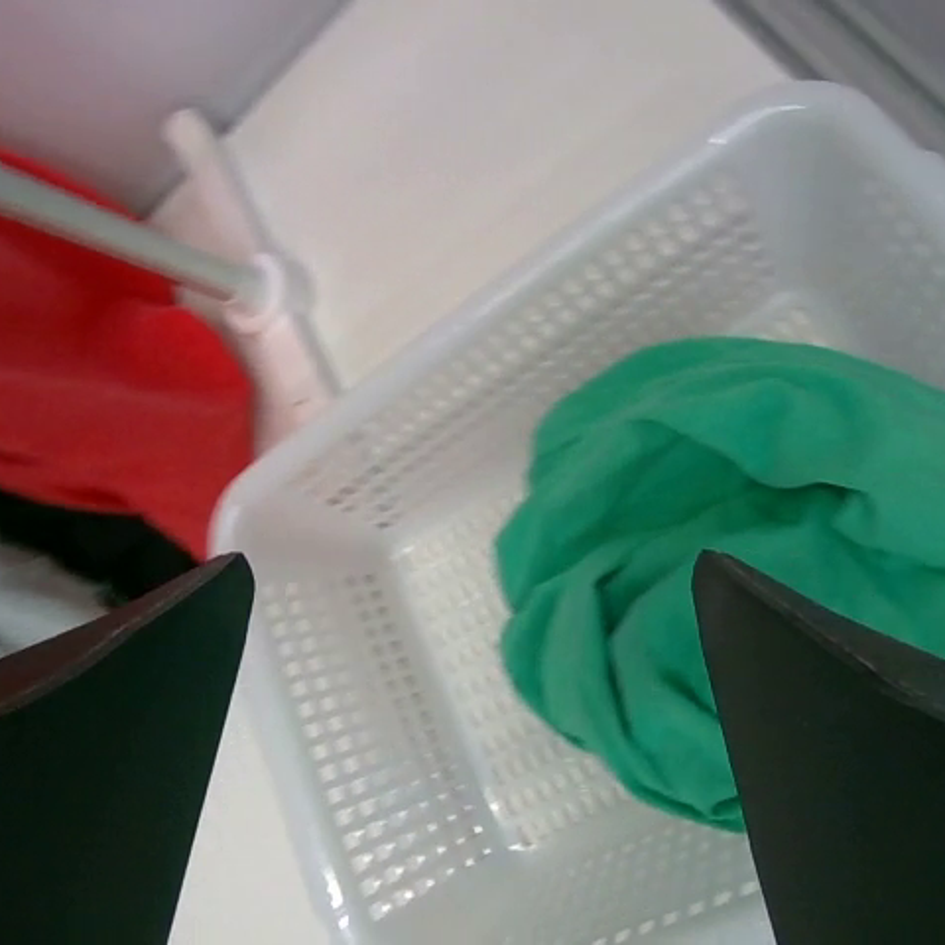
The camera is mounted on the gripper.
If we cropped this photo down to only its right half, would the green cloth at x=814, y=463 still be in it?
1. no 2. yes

2. yes

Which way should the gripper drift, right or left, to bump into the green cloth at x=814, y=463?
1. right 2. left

1. right

